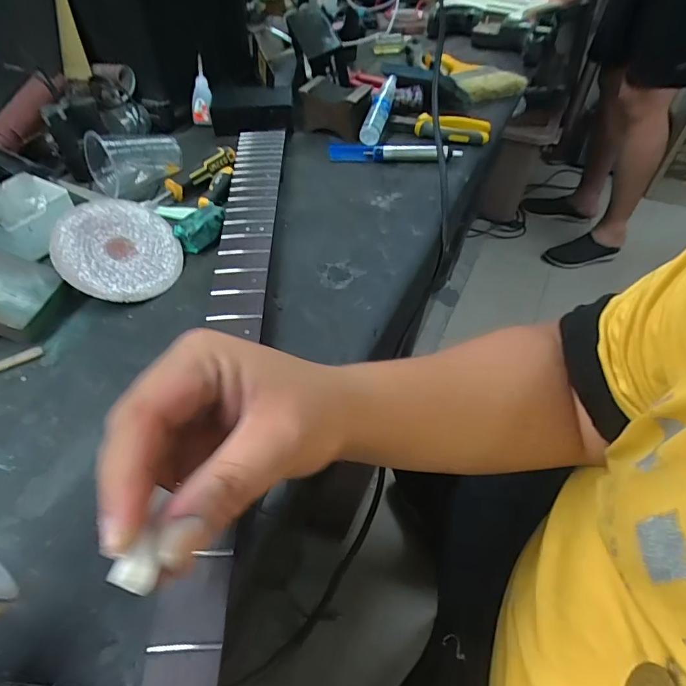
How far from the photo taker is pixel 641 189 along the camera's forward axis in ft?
5.449

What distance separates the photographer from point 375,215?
52.8cm

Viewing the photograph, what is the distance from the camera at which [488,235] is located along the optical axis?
1677mm

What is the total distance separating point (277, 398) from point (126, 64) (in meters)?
0.664

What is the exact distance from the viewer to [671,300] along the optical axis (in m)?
0.273

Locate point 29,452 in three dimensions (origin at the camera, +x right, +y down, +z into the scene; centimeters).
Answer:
(-23.2, 8.1, 32.2)

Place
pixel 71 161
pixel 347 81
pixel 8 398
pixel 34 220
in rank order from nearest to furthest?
1. pixel 8 398
2. pixel 34 220
3. pixel 71 161
4. pixel 347 81

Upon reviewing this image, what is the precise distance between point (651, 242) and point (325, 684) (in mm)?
1723

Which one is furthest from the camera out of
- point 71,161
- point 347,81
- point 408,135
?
point 347,81

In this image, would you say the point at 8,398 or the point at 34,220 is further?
the point at 34,220

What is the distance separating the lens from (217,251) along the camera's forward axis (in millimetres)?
444

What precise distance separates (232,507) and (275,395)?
0.051 m

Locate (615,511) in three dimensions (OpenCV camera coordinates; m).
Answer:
(0.168, 0.104, 0.272)

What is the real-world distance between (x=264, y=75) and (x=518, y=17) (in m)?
0.605

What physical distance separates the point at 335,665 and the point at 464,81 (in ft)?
3.505

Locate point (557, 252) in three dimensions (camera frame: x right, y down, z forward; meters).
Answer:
(0.799, -0.337, 1.632)

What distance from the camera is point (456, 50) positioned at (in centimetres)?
102.2

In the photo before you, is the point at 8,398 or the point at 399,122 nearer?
the point at 8,398

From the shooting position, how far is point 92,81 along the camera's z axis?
0.581 metres

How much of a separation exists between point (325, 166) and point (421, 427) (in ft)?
1.435

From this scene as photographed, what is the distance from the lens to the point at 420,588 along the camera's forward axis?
936 millimetres

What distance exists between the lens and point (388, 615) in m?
0.894

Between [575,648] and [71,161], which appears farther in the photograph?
[71,161]
